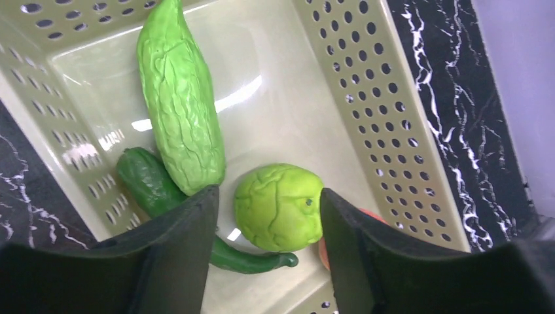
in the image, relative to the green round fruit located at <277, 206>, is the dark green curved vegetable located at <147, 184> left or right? Left
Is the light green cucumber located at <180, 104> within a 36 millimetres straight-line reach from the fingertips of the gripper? Nope
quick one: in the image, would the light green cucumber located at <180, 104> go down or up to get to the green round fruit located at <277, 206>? Down
